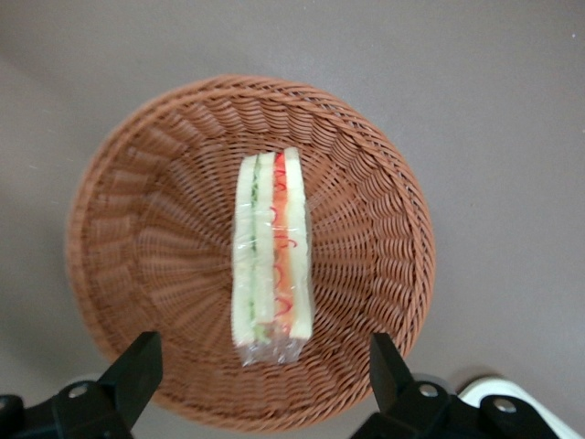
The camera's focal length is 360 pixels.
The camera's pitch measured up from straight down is 9°.
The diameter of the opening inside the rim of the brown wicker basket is 27 cm.
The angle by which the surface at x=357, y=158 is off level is 65°.
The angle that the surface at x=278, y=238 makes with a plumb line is 56°.
